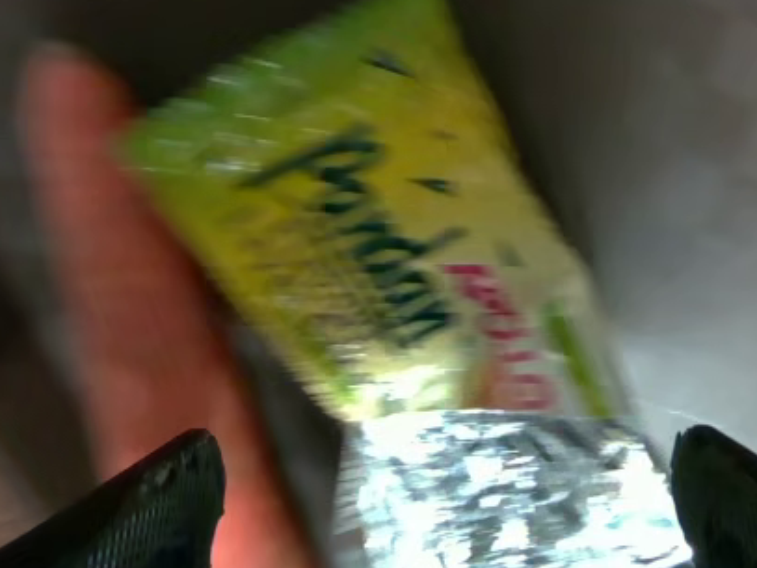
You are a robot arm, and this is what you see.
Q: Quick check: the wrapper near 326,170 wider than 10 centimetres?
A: Nope.
